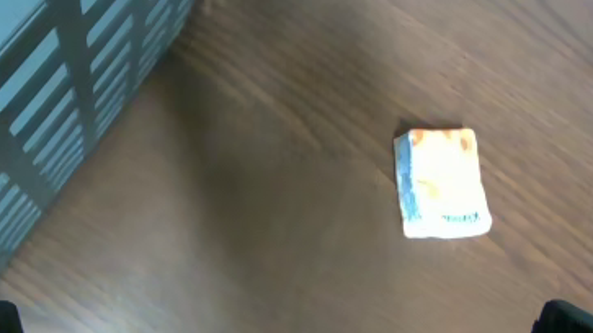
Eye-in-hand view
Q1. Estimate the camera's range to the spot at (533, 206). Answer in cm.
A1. 41.8 centimeters.

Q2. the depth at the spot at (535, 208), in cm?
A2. 41.8 centimeters.

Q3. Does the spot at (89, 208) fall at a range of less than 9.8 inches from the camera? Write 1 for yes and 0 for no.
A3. 0

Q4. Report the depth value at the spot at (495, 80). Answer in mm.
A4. 438 millimeters.

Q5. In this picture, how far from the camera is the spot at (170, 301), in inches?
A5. 13.1 inches.

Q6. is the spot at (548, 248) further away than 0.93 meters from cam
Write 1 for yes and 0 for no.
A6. 0

